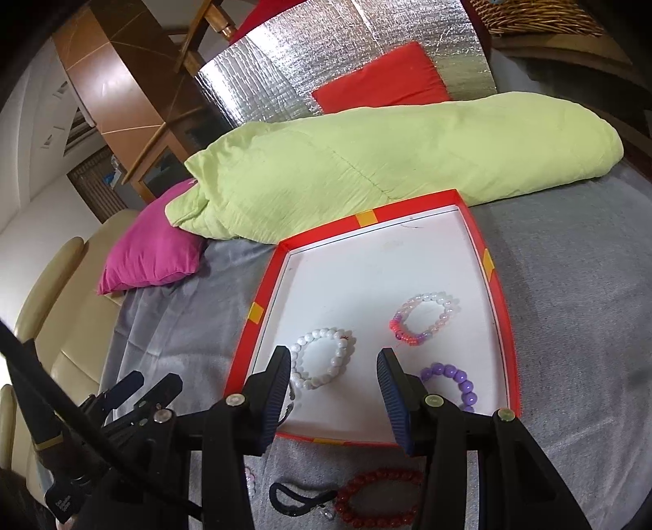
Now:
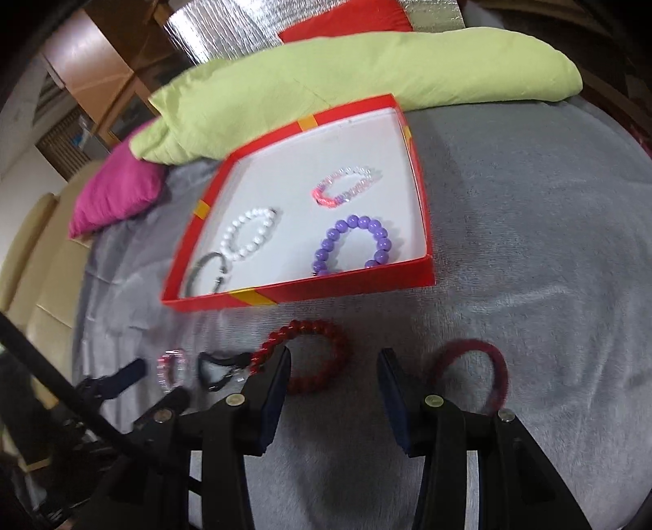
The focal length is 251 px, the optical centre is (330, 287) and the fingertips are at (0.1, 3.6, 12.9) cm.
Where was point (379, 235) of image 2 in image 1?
[467, 390]
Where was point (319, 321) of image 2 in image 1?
[407, 469]
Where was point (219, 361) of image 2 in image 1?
[297, 494]
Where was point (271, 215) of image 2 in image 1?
[343, 343]
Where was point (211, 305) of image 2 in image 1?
[284, 436]
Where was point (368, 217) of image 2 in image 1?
[454, 367]
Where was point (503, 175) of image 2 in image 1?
[570, 298]
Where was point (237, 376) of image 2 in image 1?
[319, 510]
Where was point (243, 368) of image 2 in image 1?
[325, 502]
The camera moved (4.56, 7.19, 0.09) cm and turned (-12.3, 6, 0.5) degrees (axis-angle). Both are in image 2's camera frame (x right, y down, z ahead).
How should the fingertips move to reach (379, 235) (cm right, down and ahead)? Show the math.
In image 1: (467, 390)
Lens distortion: too large to triangulate
Depth ≈ 16.6 cm
Right of the camera ≈ 3.4 cm
Down from the camera ≈ -3.5 cm
Offset = (right, down, depth) - fingertips = (3.4, -3.5, 16.6) - (0.1, 3.6, 12.9) = (3.3, -7.1, 3.7) cm
Between the fingers? no
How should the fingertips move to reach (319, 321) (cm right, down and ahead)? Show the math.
In image 1: (407, 469)
Lens distortion: too large to triangulate
Depth ≈ 16.2 cm
Right of the camera = (x - centre x) · depth / focal length = (319 - 330) · 16.2 / 251 = -0.7 cm
Down from the camera = (y - centre y) · depth / focal length = (321 - 287) · 16.2 / 251 = 2.2 cm
Offset = (right, down, depth) - fingertips = (-0.7, 2.2, 16.2) - (0.1, 3.6, 12.9) = (-0.8, -1.4, 3.3) cm
Between the fingers? no
